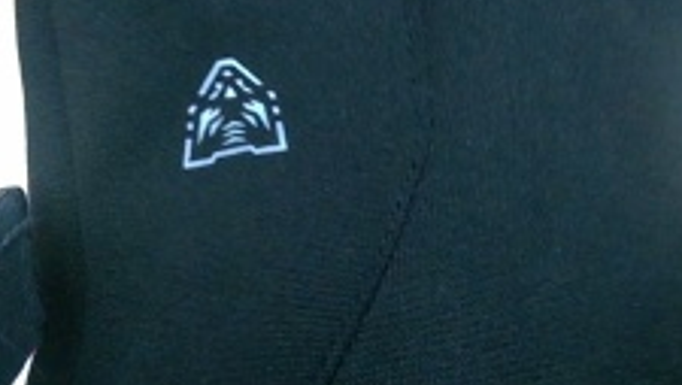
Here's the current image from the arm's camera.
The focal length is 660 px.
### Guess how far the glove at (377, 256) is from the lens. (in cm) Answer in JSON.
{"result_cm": 8.5}

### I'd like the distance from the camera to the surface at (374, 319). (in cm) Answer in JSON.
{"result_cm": 8.2}

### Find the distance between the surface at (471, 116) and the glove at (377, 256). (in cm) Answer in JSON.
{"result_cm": 2.3}

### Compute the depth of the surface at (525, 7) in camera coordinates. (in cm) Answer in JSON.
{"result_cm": 9.5}

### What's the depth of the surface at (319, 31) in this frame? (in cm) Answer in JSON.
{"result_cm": 9.6}

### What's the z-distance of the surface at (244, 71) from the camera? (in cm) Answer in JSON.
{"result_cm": 9.5}

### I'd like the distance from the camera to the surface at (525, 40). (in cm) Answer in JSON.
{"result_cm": 9.4}

